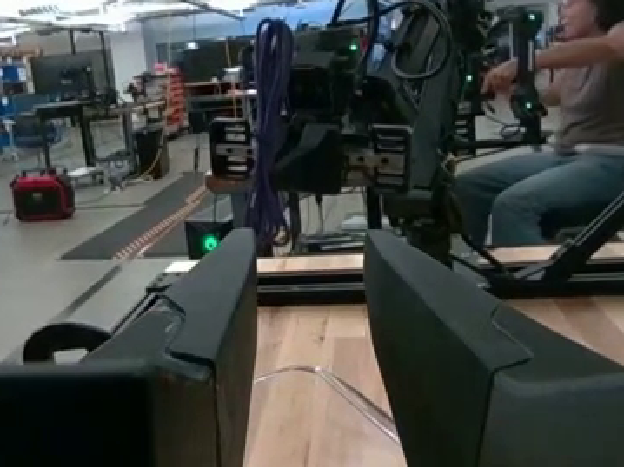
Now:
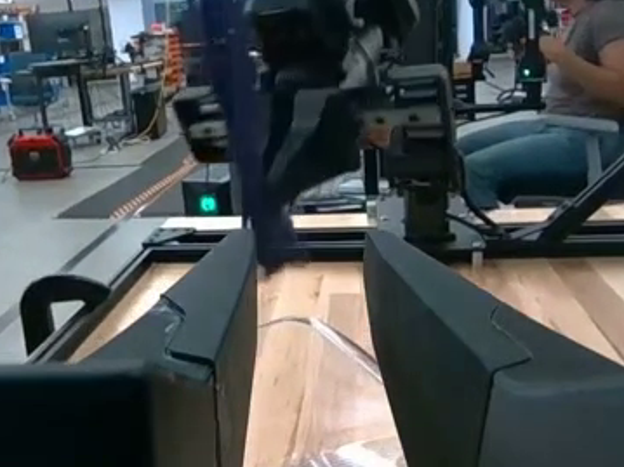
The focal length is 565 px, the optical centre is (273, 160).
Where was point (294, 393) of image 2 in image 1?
[300, 443]
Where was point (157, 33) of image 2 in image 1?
[159, 73]
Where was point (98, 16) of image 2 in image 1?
[100, 57]
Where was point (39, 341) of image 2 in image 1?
hidden
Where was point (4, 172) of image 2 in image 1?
[7, 214]
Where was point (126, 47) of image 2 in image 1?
[128, 88]
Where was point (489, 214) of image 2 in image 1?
[493, 253]
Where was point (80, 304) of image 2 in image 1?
[83, 353]
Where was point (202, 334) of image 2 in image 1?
on the gripper
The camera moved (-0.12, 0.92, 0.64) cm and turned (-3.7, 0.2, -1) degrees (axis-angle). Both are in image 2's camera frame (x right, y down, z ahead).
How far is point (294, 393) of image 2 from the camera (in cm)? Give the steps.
Same point in image 1: (300, 443)
Lens distortion: small
Corrected for the turn = (300, 443) rotated by (3.7, -0.2, 1) degrees = (293, 399)
Disparity in y = 399 − 393 = 6 px, too small to triangulate
Estimated depth ≈ 47.8 cm
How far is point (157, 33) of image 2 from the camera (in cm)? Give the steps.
Same point in image 1: (159, 73)
Lens distortion: small
Corrected for the turn = (159, 73) rotated by (3.7, -0.2, 1) degrees = (157, 33)
Disparity in x = 157 − 157 = 0 px, too small to triangulate
Estimated depth ≈ 561.1 cm
